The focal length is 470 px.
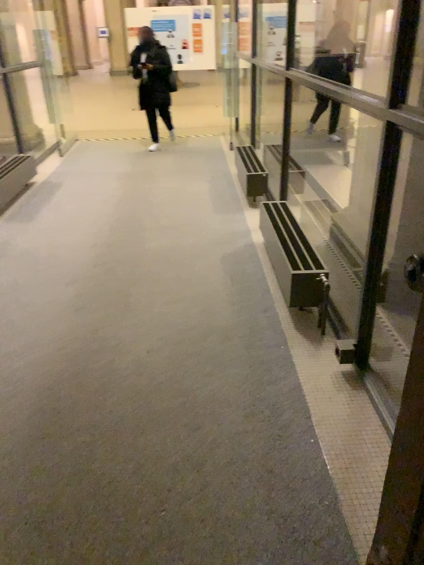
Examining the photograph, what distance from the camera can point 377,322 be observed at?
2.31m

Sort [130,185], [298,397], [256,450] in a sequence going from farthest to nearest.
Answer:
[130,185] → [298,397] → [256,450]

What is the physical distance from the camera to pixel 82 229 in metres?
3.90

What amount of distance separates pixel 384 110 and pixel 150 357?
1498mm

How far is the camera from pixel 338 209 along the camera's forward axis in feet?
11.5

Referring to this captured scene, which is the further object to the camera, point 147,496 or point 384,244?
point 384,244

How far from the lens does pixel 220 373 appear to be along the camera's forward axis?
2193mm

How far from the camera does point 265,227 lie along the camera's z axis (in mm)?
3004

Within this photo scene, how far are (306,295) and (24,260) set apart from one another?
6.86ft

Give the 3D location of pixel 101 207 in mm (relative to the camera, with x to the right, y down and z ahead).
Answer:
(-1018, -641, 4363)

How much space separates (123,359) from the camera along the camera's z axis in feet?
7.57

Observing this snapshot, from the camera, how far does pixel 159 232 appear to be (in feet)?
12.5

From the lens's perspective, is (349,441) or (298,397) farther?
(298,397)

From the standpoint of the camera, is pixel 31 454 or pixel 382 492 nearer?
pixel 382 492

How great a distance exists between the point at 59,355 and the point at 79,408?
0.43 metres

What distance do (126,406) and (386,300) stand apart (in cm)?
129

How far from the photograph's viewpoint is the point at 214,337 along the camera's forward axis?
244 cm

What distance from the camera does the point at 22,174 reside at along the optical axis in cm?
489

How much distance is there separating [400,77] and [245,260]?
5.94 feet

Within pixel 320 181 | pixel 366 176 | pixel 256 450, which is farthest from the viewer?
pixel 320 181

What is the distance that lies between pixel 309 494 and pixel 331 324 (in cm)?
107

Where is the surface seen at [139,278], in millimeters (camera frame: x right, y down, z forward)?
(-474, 11, 3090)

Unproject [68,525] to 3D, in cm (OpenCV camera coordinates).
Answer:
(-46, 81, 153)
